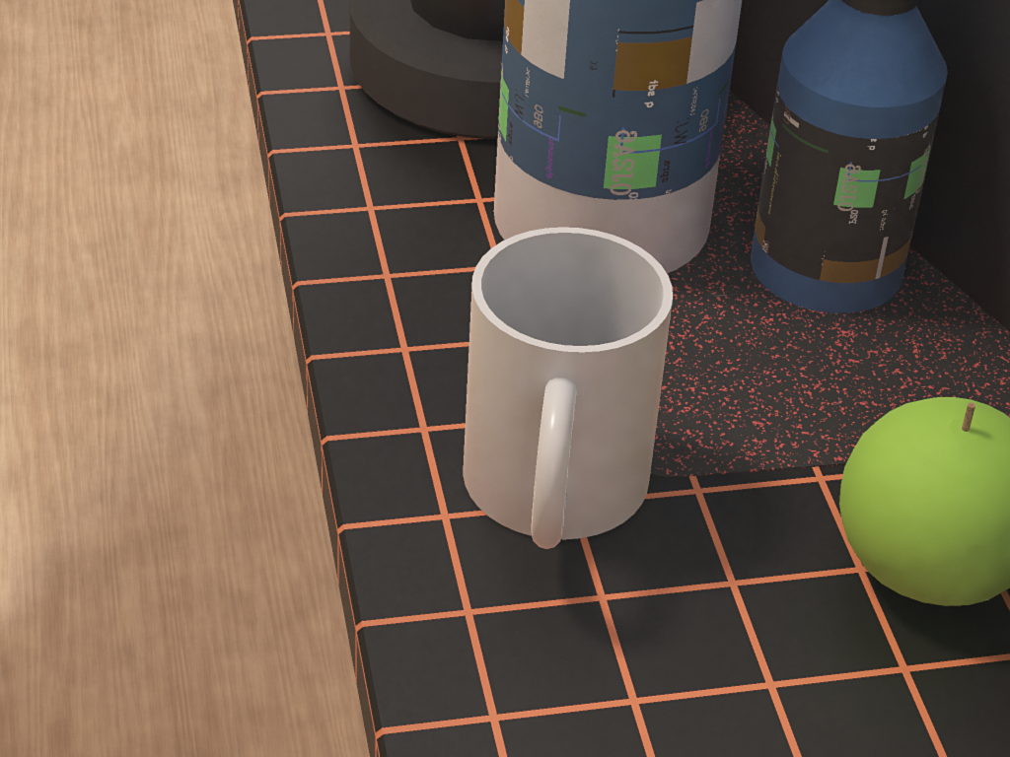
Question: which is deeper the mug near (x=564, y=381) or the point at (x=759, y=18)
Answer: The point at (x=759, y=18).

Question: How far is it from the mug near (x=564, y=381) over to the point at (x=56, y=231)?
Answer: 167.5 cm.

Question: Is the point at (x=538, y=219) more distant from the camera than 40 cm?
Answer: Yes.

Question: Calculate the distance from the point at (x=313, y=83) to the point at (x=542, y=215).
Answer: 16.1 cm.

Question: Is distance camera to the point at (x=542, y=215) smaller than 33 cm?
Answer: No.

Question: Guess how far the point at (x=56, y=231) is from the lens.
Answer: 224.8 cm.

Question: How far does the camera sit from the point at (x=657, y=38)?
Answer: 74.5 cm.

